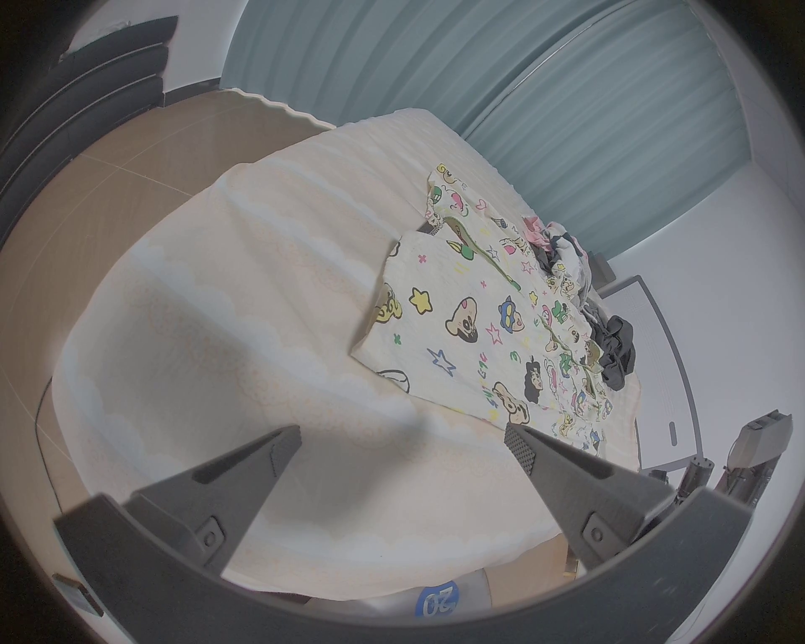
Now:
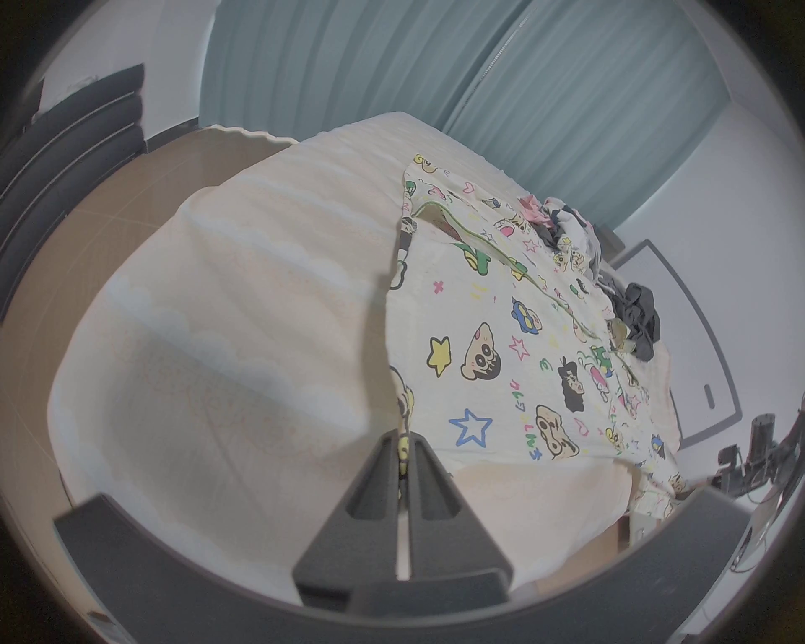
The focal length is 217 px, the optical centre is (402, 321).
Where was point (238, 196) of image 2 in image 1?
[276, 182]
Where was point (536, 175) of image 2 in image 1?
[544, 194]
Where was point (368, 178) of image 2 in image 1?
[394, 183]
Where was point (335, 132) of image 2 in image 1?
[364, 125]
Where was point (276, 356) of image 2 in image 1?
[317, 346]
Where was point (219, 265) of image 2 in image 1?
[263, 253]
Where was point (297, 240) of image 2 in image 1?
[333, 240]
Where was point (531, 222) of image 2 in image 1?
[531, 243]
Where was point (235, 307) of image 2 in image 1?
[280, 296]
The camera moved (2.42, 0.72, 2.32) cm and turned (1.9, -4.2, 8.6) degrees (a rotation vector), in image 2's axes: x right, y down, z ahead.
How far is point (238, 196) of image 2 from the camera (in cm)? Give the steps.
In image 1: (276, 182)
Lens distortion: too large to triangulate
Estimated depth ~ 13.8 cm
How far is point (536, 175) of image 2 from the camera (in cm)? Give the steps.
In image 1: (544, 194)
Lens distortion: too large to triangulate
Estimated depth ~ 115.9 cm
